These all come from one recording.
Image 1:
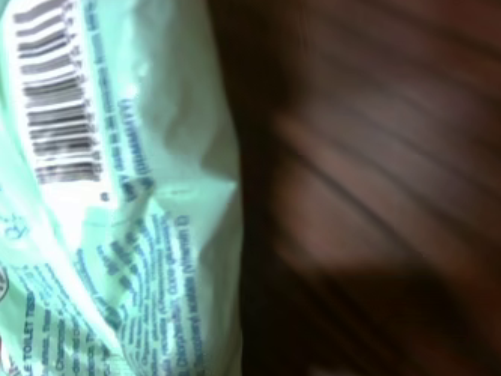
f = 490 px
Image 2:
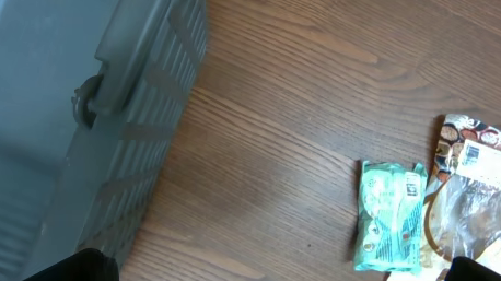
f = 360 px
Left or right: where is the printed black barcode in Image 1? Left
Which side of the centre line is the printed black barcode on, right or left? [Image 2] Right
